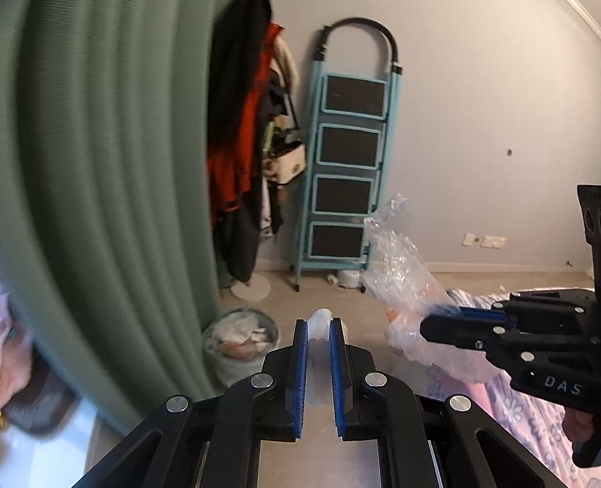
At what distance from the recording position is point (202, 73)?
1.799 ft

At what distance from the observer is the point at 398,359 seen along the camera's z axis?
1.14 meters

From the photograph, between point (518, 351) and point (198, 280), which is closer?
point (518, 351)

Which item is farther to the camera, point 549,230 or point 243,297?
point 549,230

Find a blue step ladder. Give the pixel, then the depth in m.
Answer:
(349, 170), 1.254 m

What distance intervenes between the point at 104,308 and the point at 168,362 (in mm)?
191

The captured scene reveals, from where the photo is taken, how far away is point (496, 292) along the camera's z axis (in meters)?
1.60

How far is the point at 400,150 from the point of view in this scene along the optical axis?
1.30 metres

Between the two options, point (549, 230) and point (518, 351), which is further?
point (549, 230)

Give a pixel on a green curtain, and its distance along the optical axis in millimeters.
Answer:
(97, 170), 204 millimeters

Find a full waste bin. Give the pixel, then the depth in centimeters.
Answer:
(240,341), 83.8 centimeters

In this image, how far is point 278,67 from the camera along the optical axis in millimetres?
908

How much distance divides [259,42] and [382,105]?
0.63 meters

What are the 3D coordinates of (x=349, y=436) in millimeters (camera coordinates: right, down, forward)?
(14, 56, 65)

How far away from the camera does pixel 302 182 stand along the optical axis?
1.30m

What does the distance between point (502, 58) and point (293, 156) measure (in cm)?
138.1

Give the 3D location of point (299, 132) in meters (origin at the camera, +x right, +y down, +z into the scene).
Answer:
(-0.009, -0.508, 1.179)

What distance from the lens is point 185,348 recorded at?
46.8 cm

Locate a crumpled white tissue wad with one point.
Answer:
[319,326]

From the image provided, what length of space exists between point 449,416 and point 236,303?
141.6 cm

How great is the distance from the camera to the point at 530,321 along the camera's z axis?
0.12 metres
